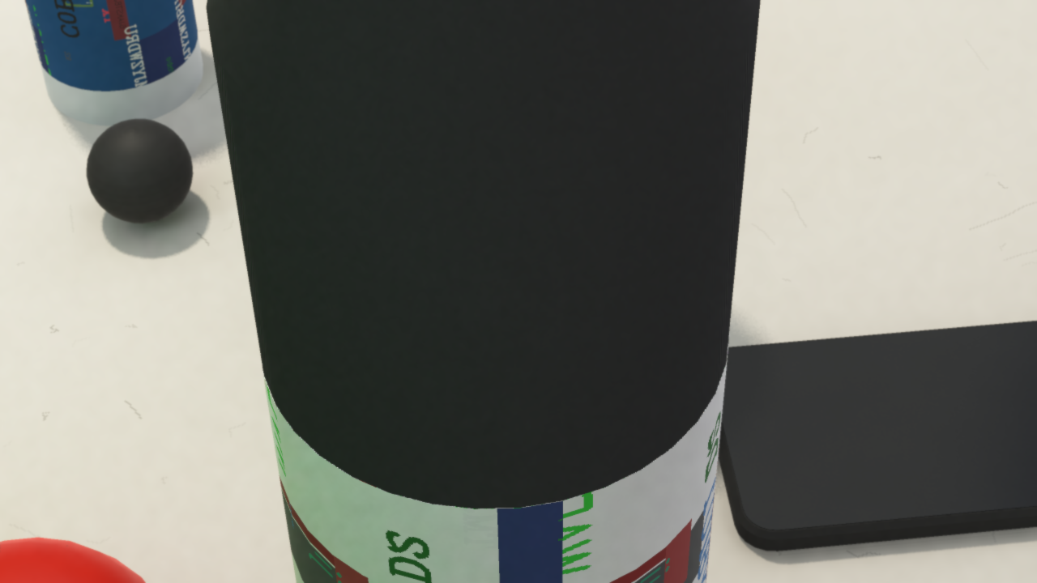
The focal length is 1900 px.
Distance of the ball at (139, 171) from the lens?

around 23.0 inches

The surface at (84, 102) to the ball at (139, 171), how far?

around 2.6 inches

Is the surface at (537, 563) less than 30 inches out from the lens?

yes

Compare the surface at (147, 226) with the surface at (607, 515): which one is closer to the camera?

the surface at (607, 515)

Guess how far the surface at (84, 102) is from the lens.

around 25.0 inches

